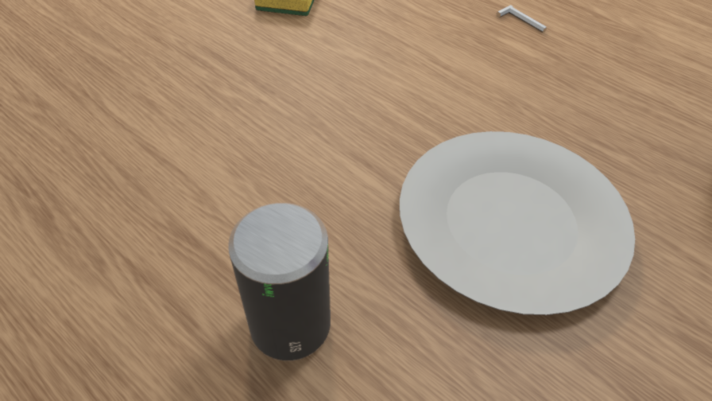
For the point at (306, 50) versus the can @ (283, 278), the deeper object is the point at (306, 50).
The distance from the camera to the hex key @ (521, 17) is 761 millimetres.
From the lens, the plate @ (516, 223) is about 539 millimetres away.
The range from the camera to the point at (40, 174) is 572 millimetres.
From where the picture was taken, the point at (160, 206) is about 549 millimetres away.
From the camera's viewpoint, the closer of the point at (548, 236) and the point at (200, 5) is the point at (548, 236).
